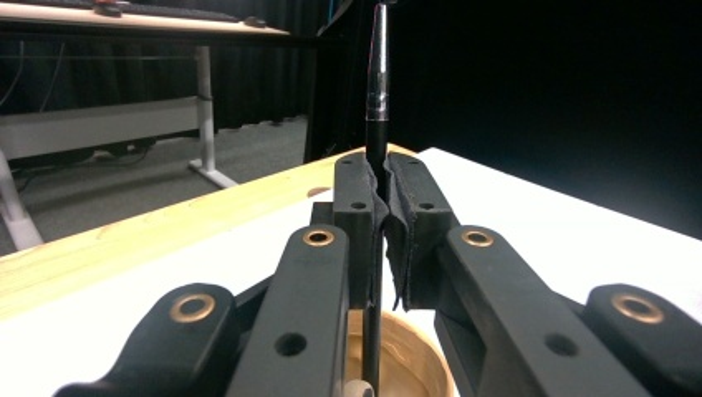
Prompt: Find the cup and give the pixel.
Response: <409, 351>

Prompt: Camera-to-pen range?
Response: 10.8 centimeters

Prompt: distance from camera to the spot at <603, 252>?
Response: 38.5 centimeters

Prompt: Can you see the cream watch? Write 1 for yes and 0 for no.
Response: 0

